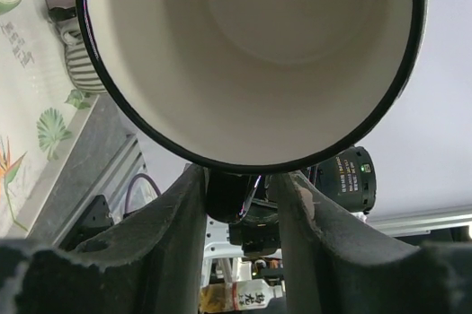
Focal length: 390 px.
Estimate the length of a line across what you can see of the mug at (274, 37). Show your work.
True size ≈ 8.4 cm
Endpoints: (83, 37), (421, 37)
Apparent size = 421 - 83 = 338 px
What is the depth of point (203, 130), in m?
0.114
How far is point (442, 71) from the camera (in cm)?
72.4
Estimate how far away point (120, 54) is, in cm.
11.0
